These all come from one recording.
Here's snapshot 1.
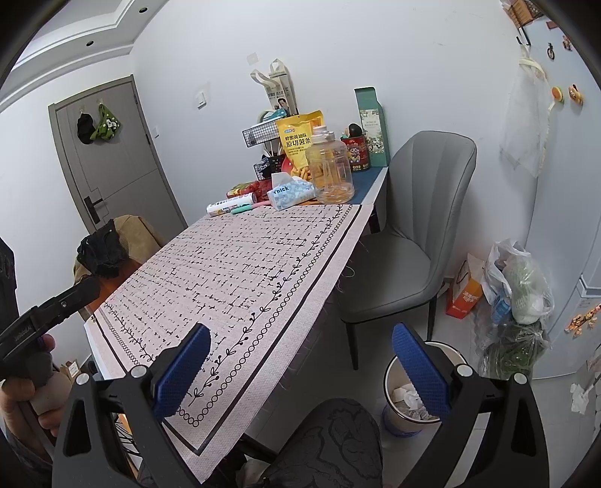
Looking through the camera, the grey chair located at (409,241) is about 0.912 m away.
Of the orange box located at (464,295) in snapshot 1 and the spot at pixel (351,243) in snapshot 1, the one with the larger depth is the orange box located at (464,295) in snapshot 1.
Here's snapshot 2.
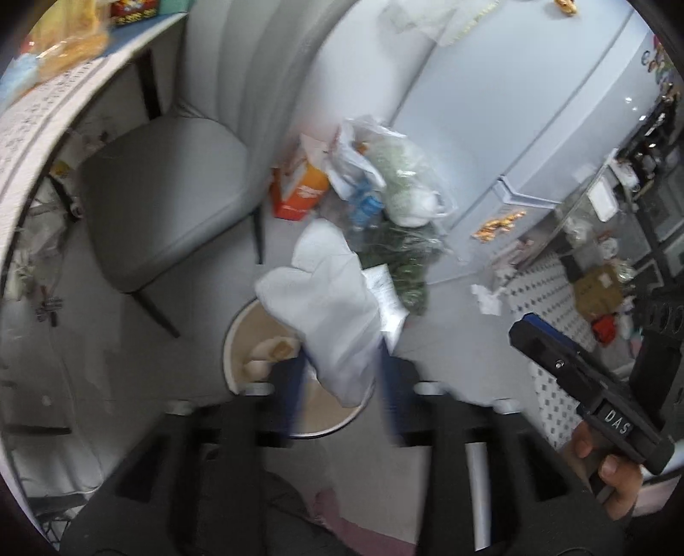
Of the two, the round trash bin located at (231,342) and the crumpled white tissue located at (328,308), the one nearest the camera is the crumpled white tissue.
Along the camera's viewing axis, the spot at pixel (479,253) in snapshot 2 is 0.872 m out.
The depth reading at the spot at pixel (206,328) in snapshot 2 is 0.728 m.
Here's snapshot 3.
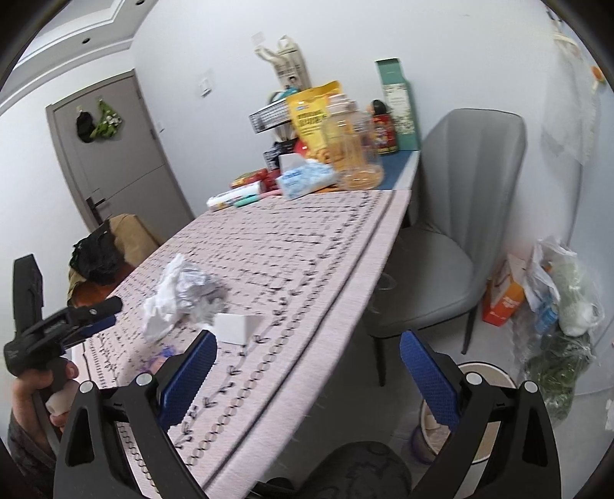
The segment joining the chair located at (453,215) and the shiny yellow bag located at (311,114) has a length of 0.576 m.
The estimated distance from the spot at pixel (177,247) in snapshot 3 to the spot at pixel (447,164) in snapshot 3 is 0.884 m.
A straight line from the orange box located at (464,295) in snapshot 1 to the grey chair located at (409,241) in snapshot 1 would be 0.402 m long.
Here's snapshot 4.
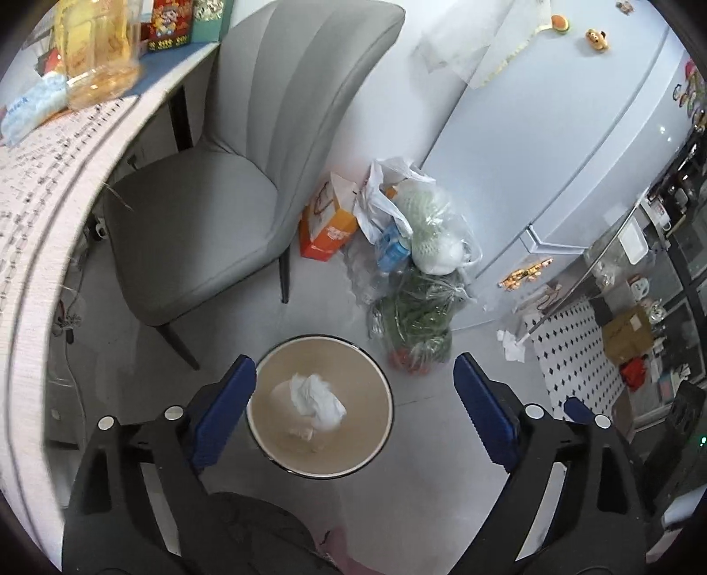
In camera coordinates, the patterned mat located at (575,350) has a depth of 1.291 m.
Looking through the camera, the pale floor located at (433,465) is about 0.770 m away.
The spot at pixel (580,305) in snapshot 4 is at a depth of 1.568 m.
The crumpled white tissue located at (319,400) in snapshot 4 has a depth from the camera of 0.573 m.
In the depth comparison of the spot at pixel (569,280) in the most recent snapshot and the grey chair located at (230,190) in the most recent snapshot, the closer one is the grey chair located at (230,190) in the most recent snapshot.
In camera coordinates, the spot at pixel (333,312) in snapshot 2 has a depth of 0.099 m.
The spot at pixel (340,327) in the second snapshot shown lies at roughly 0.098 m from the camera.
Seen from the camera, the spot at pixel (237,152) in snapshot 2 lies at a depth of 0.499 m.
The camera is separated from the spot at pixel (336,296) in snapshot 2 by 0.099 m.
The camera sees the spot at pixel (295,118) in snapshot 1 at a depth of 0.722 m.
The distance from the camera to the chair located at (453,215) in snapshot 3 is 0.695 m.
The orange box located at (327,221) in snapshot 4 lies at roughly 0.880 m from the camera.
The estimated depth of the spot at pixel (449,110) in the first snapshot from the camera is 0.639 m.
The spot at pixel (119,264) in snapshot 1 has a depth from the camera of 0.794 m.
